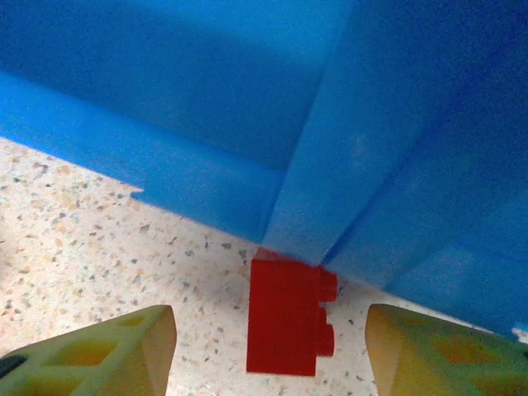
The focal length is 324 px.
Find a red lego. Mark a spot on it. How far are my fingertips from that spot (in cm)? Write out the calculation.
Where the fingertips would meet: pixel (270, 321), depth ≈ 9.3 cm
Red lego: pixel (284, 318), depth ≈ 8.8 cm
Forward = object depth - fingertip depth = 8.8 - 9.3 = -0.5 cm
Right of the fingertips ≈ 0.4 cm
Down from the fingertips ≈ -0.3 cm
Distance = sqrt(forward^2 + right^2 + down^2) = sqrt((-0.5)^2 + 0.4^2 + (-0.3)^2) = 0.7 cm
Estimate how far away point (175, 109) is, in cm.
12.2
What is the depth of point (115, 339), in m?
0.070
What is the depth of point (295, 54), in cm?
11.9
